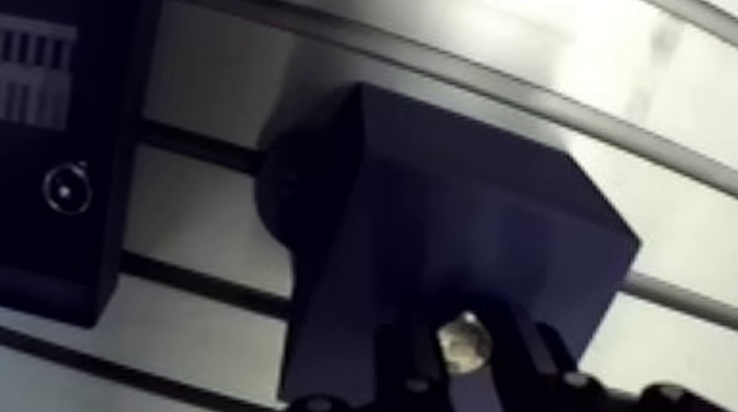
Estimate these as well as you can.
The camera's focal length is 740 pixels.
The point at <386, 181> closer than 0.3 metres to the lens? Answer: yes
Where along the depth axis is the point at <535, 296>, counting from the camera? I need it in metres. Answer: approximately 0.181 metres
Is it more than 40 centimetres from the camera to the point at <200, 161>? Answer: no
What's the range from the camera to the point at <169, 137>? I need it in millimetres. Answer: approximately 240 millimetres
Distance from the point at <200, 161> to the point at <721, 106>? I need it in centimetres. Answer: approximately 18.0 centimetres
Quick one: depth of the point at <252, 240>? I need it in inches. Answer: approximately 9.9 inches
